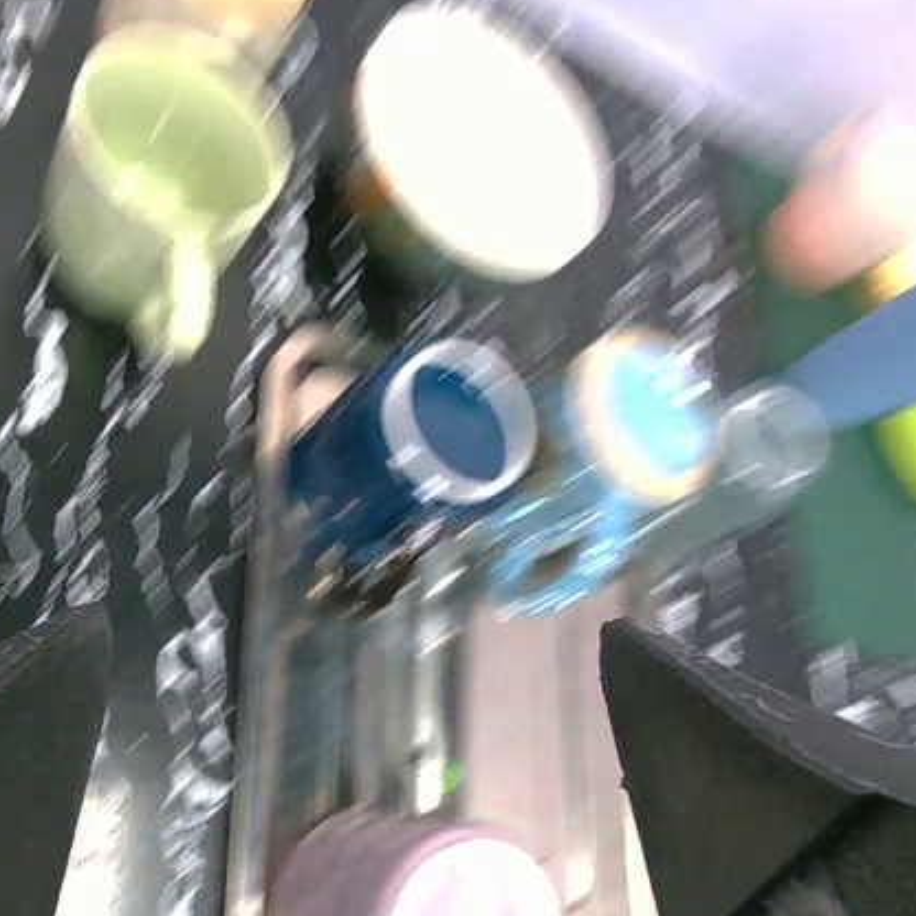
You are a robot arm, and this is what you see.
Operator: Should a planner that only sees the left half of the picture be able to grasp the mug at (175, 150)?
Robot: Yes.
Operator: A hand reaching in from which edge of the photo is less likely to knock the mug, right or left?
Robot: Right.
